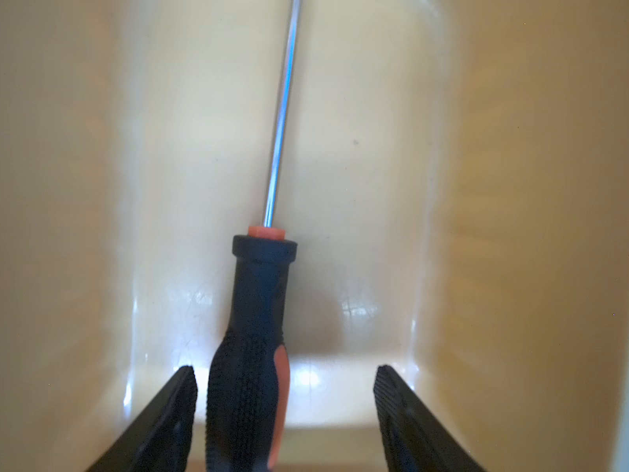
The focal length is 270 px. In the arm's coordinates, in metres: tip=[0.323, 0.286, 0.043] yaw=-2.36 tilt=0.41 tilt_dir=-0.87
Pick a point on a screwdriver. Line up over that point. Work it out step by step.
Screwdriver: pixel (252, 319)
Where the gripper would land: (289, 376)
Gap right in the picture ≈ -0.013 m
Gap up in the picture ≈ 0.020 m
Picture right, in the arm's axes = (cos(yaw), sin(yaw)) = (cos(-2.36), sin(-2.36)) = (-0.710, -0.704)
Picture up, in the arm's axes = (-sin(yaw), cos(yaw)) = (0.704, -0.710)
Move = gap right × picture right + gap up × picture up = -0.013 × (-0.710, -0.704) + 0.020 × (0.704, -0.710) = (0.023, -0.005) m
Goal = tip + move = (0.323, 0.286) + (0.023, -0.005) = (0.346, 0.281) m
Length of the move = √(0.023² + (-0.005)²) = 0.024 m
Already lined up (within 0.02 m)? 0.024 ≥ 0.02, so no
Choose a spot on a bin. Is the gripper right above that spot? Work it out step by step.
Bin: pixel (494, 205)
Where the gripper would land: (289, 376)
Gap right in the picture ≈ 0.075 m
Gap up in the picture ≈ 0.058 m
Picture right, in the arm's axes = (cos(yaw), sin(yaw)) = (cos(-2.36), sin(-2.36)) = (-0.710, -0.704)
Picture up, in the arm's axes = (-sin(yaw), cos(yaw)) = (0.704, -0.710)
Move = gap right × picture right + gap up × picture up = 0.075 × (-0.710, -0.704) + 0.058 × (0.704, -0.710) = (-0.012, -0.094) m
Goal = tip + move = (0.323, 0.286) + (-0.012, -0.094) = (0.311, 0.192) m
Length of the move = √((-0.012)² + (-0.094)²) = 0.095 m
Lined up (within 0.02 m)? 0.095 ≥ 0.02, so no
